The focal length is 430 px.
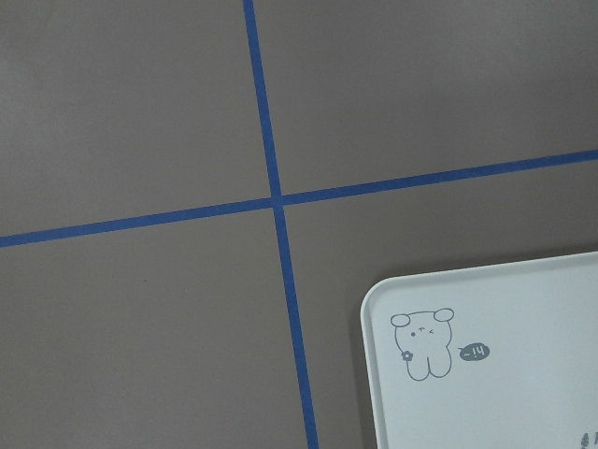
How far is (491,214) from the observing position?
41.8cm

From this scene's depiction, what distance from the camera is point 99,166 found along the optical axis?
1.368 feet

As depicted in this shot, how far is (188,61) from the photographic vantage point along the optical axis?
0.426m

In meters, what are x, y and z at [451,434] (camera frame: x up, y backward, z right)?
(-0.192, -0.401, 0.141)

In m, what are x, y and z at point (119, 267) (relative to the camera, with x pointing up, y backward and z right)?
(-0.038, -0.410, -0.170)

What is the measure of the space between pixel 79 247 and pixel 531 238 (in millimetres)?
430

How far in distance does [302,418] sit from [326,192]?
212 mm

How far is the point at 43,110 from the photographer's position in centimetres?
42.0

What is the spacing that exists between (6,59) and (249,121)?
247 mm

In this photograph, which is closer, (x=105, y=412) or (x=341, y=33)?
(x=105, y=412)

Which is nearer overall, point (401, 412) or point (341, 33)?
point (401, 412)

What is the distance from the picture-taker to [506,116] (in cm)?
42.6

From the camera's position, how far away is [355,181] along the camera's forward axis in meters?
0.419

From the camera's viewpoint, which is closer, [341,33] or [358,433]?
[358,433]

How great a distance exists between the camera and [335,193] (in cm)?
41.8

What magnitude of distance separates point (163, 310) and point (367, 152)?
0.246m

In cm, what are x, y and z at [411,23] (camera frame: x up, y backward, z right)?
(20.2, -43.1, 11.1)

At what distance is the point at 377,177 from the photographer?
1.377 ft

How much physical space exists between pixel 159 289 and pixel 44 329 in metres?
0.113

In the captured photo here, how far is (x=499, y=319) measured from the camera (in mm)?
409

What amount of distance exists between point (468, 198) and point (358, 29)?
0.199m
